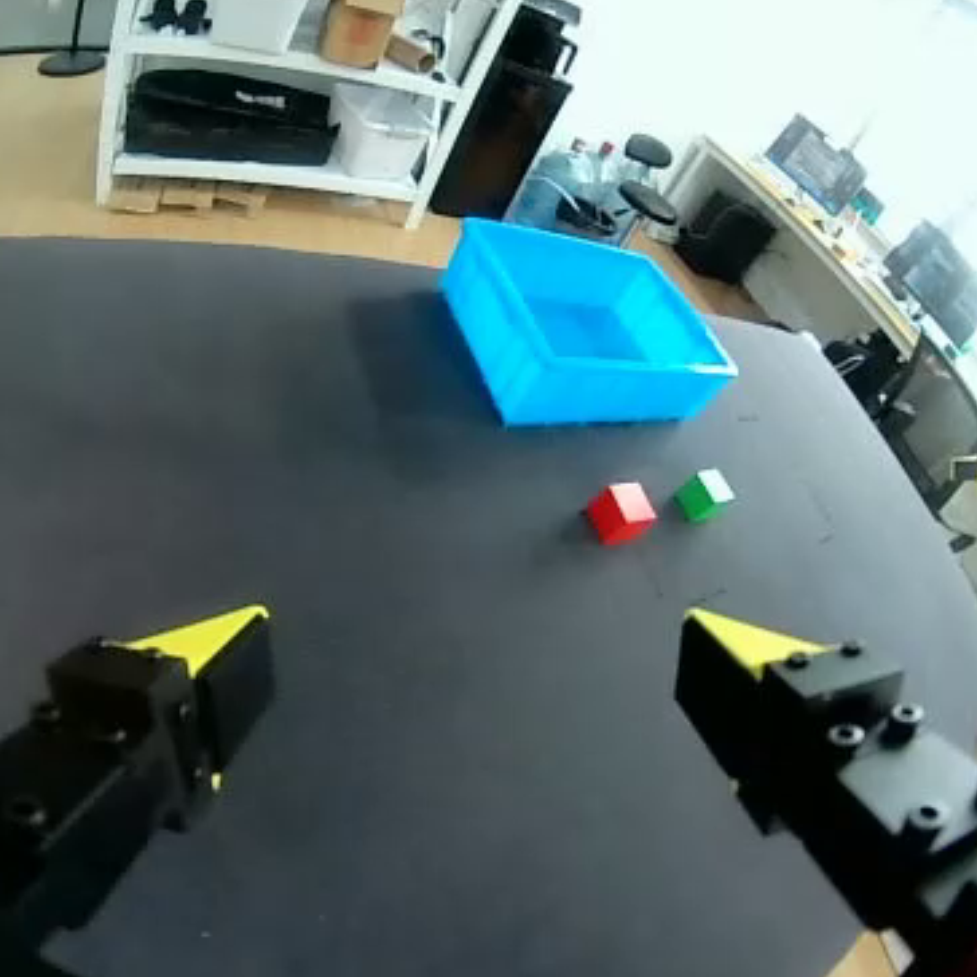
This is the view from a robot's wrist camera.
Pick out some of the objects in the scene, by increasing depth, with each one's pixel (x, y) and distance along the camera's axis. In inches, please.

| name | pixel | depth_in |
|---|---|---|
| red cube | [618, 513] | 14.1 |
| green cube | [704, 495] | 16.1 |
| blue plastic bin | [556, 328] | 20.2 |
| white metal shelf | [146, 44] | 43.4 |
| black bag | [191, 114] | 55.6 |
| white plastic storage box | [382, 135] | 66.0 |
| white metal shelf | [331, 178] | 67.5 |
| black stool | [650, 154] | 89.8 |
| computer monitor | [830, 175] | 89.9 |

